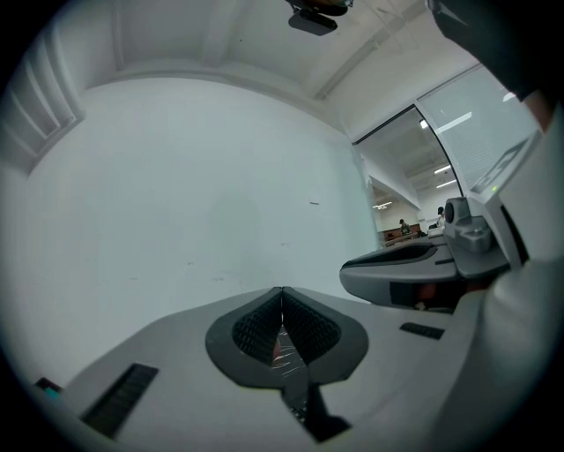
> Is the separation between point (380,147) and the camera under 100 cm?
No.
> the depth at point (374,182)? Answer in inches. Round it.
92 in, roughly.
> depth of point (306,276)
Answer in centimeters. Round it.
The camera is 79 cm from point (306,276).
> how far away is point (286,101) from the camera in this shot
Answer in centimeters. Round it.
The depth is 110 cm.
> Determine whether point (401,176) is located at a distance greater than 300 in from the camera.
No.
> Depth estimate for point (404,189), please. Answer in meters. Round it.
That's 3.55 m.
